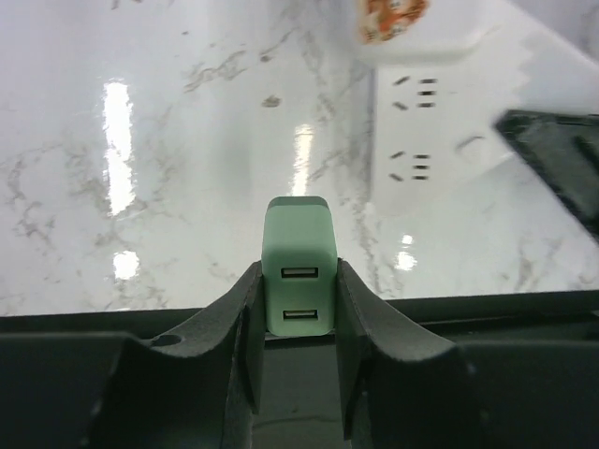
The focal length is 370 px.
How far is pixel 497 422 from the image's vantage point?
3.4cm

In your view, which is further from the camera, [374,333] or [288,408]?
[288,408]

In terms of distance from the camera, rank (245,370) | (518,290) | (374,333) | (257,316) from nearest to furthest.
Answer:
1. (374,333)
2. (245,370)
3. (257,316)
4. (518,290)

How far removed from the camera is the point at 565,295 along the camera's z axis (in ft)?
1.16

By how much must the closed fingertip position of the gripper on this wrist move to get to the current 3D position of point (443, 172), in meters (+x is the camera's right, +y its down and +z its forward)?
(0.082, -0.049, 0.063)

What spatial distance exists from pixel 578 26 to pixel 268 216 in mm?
280

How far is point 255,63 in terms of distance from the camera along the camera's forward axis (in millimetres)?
212

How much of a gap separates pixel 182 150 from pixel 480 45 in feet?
0.56

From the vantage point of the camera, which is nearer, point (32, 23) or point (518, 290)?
point (32, 23)

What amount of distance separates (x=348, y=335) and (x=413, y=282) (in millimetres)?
200

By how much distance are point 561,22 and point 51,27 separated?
32.1 cm

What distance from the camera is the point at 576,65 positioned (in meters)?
0.18

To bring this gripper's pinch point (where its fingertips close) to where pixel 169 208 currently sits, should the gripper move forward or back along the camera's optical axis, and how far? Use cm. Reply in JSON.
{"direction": "forward", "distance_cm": 7.6}

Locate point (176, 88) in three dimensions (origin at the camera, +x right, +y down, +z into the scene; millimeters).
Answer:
(-72, -77, 205)

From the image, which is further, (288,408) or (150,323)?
(288,408)

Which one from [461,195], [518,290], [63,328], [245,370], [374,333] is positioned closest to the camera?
[374,333]

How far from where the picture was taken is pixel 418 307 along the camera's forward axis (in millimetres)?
308

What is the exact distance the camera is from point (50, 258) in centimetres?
21.5

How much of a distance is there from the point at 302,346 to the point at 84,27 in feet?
0.80

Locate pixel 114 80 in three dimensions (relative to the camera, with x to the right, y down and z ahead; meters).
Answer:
(-0.103, -0.078, 0.196)

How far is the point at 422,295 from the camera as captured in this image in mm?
302

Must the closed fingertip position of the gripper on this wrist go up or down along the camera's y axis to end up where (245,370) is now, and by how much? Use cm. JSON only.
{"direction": "down", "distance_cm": 2.2}

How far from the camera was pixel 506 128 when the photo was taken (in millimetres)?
192

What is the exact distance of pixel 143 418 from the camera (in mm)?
48

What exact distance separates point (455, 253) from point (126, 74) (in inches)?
10.33

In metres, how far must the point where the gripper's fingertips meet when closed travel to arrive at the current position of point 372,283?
0.15

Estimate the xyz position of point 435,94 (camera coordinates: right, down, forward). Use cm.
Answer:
(7.2, -7.2, 20.0)
